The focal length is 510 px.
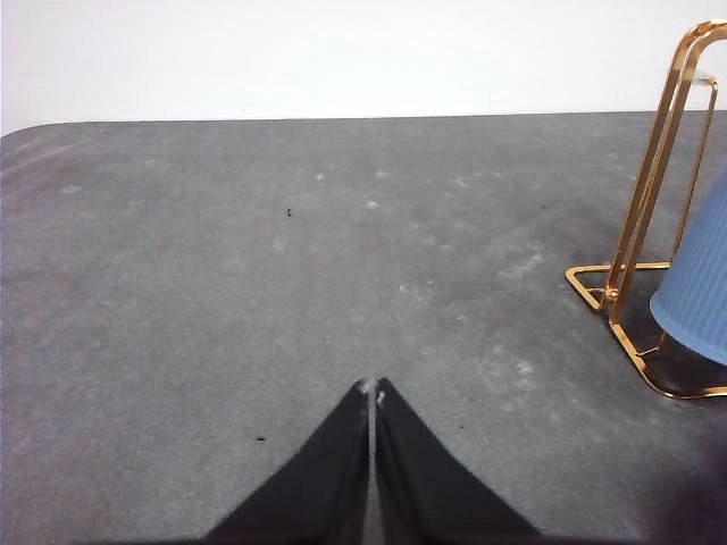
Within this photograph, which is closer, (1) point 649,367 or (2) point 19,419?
(2) point 19,419

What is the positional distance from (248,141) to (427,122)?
9.36 inches

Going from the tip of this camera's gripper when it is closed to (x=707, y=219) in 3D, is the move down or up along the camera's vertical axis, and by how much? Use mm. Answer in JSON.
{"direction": "up", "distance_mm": 55}

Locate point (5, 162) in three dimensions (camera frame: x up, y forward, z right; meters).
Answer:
(0.119, 0.556, -0.394)

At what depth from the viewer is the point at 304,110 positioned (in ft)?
2.263

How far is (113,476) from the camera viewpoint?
0.239 m

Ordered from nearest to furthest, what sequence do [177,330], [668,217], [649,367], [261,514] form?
[261,514] < [649,367] < [177,330] < [668,217]

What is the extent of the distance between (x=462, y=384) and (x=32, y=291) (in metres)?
0.300

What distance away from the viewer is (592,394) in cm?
28.5

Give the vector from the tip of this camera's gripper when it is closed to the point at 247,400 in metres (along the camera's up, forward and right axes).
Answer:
(-0.039, 0.155, -0.068)

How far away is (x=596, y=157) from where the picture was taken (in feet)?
1.924

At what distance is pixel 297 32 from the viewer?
2.092ft

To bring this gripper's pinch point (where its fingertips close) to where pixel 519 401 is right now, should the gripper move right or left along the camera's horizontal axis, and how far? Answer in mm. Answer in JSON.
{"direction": "right", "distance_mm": 79}

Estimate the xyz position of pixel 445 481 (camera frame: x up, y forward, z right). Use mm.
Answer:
(-32, 79, 11)

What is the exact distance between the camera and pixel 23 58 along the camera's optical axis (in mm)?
624

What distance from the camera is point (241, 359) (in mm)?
304

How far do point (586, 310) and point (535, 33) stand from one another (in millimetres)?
465

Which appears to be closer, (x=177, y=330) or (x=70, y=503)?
(x=70, y=503)

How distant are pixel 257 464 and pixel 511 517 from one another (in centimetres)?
19.8

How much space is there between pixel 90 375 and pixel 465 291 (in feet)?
0.790

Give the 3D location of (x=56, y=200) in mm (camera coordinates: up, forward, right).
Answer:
(67, 479, -291)

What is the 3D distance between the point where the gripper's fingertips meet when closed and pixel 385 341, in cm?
19.7

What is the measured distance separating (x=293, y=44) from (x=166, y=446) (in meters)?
0.538

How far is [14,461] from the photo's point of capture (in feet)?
0.805

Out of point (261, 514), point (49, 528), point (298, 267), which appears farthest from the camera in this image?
point (298, 267)

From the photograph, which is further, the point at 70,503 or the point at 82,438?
the point at 82,438

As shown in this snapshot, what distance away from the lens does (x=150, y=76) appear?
25.55 inches
